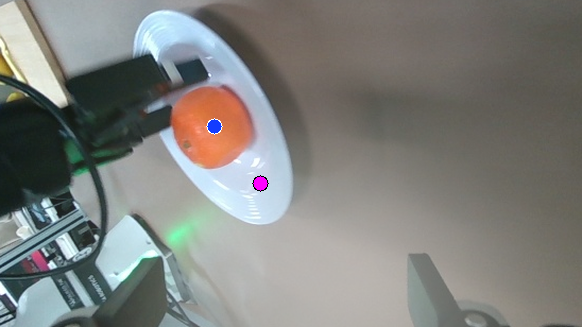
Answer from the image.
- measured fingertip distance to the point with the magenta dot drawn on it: 22.6 centimetres
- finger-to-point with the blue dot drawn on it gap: 20.3 centimetres
